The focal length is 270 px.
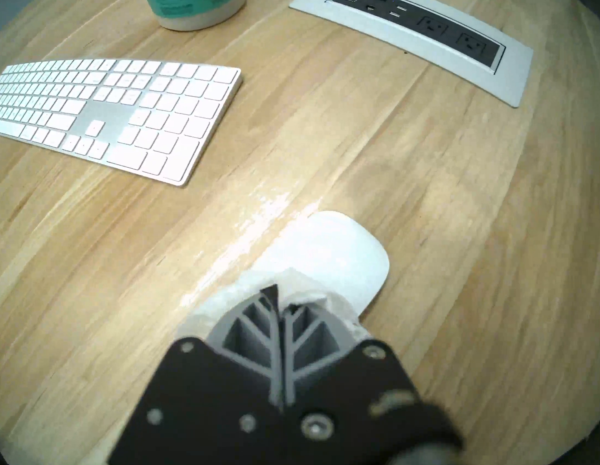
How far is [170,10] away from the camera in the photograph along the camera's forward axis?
0.711 feet

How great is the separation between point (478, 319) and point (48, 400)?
277 mm

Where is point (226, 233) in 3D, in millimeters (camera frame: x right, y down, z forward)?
(-47, 1, 169)

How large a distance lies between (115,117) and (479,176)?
288 mm

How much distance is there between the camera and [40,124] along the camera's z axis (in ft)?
0.678

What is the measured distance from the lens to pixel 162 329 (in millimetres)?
150

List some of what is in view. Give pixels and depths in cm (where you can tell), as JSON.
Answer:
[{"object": "white mouse", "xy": [342, 255], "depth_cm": 14.3}, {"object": "white wipe", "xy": [235, 298]}]

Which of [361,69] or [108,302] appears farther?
[361,69]

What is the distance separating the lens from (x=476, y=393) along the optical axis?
0.440ft

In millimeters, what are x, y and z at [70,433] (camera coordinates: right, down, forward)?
(-144, 132, 127)

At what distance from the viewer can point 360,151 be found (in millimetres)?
186

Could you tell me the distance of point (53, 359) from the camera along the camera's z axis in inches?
5.60

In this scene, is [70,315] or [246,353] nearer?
[246,353]

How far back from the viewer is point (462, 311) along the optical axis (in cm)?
14.9

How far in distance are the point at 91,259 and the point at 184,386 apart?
0.156m

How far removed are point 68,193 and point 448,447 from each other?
267 millimetres

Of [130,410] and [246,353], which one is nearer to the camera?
[246,353]

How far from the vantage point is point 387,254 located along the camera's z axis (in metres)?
0.161
